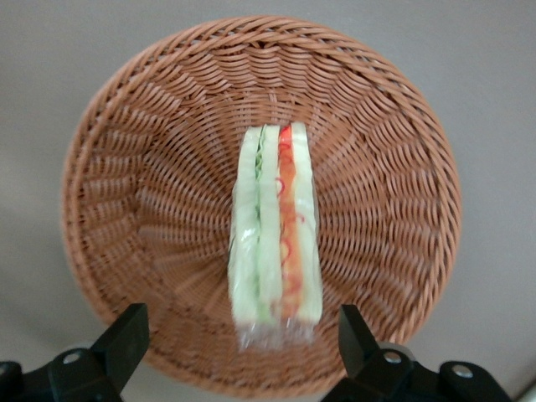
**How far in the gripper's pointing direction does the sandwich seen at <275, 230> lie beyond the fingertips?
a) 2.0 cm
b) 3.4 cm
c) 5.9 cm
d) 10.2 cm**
b

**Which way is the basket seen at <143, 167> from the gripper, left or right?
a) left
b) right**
a

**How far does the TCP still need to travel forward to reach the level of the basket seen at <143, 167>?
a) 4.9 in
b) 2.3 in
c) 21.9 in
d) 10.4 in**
a

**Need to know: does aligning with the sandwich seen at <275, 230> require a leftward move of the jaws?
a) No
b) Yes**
a

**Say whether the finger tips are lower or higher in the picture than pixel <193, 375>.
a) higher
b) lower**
a

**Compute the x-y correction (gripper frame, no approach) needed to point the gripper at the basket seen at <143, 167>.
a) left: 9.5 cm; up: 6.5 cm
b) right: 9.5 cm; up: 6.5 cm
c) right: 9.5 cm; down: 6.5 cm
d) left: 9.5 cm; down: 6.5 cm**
a

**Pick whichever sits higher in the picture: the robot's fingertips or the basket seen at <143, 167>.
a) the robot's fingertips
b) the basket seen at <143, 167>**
b

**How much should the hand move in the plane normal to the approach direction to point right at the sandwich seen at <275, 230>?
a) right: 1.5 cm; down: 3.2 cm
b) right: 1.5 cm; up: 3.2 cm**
b

